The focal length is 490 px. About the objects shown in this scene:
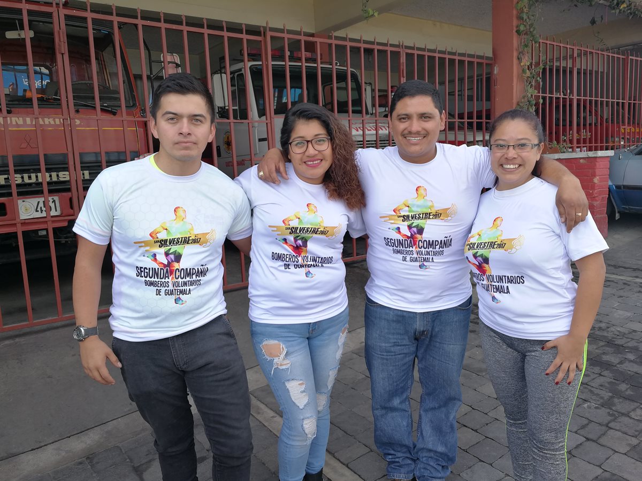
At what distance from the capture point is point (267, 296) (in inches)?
81.2

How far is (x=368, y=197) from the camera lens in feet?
7.45

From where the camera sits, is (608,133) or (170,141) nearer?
(170,141)

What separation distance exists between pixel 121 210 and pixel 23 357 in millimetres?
2553

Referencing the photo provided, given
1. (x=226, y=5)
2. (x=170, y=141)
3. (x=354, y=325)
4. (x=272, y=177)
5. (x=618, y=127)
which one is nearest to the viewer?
(x=170, y=141)

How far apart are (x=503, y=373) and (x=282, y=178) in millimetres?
1209

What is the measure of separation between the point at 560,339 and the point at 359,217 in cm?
98

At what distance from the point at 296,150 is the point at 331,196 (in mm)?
248

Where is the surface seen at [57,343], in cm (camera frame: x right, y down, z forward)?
(-203, 80, 381)

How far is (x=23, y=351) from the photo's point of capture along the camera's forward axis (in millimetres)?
3682

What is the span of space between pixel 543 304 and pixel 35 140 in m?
4.32

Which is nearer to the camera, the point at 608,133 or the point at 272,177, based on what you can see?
the point at 272,177

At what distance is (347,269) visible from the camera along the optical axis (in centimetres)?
574

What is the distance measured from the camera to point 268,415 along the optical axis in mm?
3076

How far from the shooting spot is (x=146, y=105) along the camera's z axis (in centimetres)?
379

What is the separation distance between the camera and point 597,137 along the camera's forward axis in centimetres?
874

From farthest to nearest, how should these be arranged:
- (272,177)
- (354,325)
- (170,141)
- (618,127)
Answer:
1. (618,127)
2. (354,325)
3. (272,177)
4. (170,141)

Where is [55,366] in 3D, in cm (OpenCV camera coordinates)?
(-190, 90, 354)

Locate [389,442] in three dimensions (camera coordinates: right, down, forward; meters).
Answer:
(0.33, 0.98, 2.38)

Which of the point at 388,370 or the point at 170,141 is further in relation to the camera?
the point at 388,370

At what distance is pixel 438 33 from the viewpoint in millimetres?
10891

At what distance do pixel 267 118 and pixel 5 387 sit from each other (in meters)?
3.10

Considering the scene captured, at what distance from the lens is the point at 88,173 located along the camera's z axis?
14.9ft
